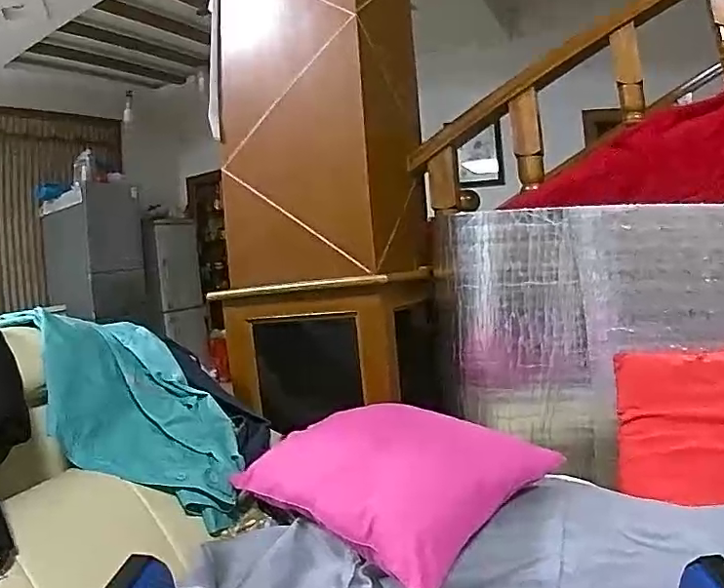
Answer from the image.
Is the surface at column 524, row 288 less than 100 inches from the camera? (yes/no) yes
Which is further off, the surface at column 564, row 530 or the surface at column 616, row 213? the surface at column 616, row 213
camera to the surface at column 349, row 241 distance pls 48.8 inches
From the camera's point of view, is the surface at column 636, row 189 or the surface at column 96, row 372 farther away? the surface at column 636, row 189
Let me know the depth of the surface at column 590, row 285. 48.2 inches
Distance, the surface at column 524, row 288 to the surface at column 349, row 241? 15.5 inches
